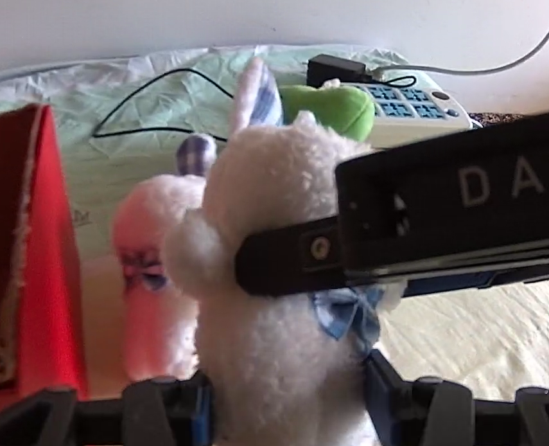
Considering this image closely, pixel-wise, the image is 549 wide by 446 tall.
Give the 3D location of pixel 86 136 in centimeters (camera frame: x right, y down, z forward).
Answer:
(-19.4, -9.0, 46.1)

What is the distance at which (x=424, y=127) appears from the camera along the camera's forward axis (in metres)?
0.472

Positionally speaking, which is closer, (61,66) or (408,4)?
(61,66)

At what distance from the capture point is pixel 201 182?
0.272 m

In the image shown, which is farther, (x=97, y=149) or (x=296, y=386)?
(x=97, y=149)

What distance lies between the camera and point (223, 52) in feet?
1.967

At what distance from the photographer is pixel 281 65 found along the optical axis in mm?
603

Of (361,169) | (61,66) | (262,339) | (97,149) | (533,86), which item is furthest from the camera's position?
(533,86)

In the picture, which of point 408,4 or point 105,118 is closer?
point 105,118

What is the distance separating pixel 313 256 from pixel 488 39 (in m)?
0.816

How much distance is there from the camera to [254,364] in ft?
0.363

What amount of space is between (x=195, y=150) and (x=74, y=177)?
6.29 inches

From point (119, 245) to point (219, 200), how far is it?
6.18 inches

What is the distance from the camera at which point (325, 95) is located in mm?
353

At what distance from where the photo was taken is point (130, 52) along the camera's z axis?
0.603 metres

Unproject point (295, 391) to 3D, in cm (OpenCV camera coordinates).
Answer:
(0.5, 4.1, 11.2)

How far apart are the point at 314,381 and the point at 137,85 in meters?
0.506

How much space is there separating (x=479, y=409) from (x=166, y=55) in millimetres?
583

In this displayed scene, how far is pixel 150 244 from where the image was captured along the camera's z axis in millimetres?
243

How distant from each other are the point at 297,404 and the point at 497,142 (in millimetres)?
81

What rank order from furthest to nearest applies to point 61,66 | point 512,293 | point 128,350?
1. point 61,66
2. point 512,293
3. point 128,350

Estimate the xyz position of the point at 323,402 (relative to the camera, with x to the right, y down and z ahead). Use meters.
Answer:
(0.012, 0.046, 0.115)

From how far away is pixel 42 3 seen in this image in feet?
1.703
